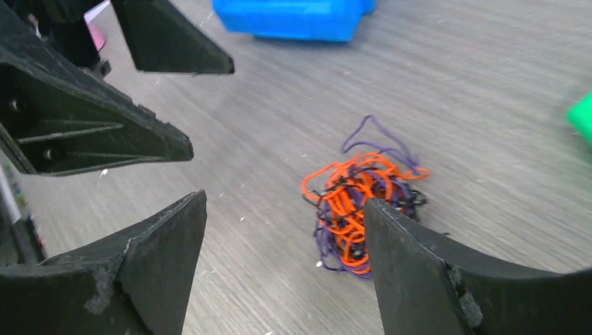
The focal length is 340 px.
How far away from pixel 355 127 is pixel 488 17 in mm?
159

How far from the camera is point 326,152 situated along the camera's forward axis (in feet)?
0.970

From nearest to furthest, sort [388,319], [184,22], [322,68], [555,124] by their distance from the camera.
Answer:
[388,319] < [184,22] < [555,124] < [322,68]

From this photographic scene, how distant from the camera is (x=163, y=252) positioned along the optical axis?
10.0cm

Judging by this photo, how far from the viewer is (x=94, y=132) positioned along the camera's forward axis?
6.53 inches

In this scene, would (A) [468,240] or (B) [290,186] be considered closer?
(A) [468,240]

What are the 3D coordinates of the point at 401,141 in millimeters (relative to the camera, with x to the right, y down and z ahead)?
(87, -21, 277)

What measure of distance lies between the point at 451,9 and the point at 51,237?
18.80 inches

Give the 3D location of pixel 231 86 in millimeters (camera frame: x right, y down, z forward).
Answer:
(-73, -91, 374)

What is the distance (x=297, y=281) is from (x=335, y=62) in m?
0.215

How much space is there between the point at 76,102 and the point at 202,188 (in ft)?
0.579

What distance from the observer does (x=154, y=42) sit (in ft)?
0.760

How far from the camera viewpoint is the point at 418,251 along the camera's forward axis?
0.292ft

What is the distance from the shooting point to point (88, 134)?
16.6 cm

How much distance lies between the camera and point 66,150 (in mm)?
174

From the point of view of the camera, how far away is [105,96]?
5.98 inches

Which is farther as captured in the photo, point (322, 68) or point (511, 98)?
point (322, 68)

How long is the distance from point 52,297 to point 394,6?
1.240 feet

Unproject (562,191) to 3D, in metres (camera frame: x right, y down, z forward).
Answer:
(0.178, 0.016, 0.224)

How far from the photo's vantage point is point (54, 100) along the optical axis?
15.4 cm

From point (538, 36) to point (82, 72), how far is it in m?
0.334

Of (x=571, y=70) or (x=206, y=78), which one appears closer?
(x=571, y=70)

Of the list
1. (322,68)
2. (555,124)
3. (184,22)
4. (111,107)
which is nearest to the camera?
(111,107)
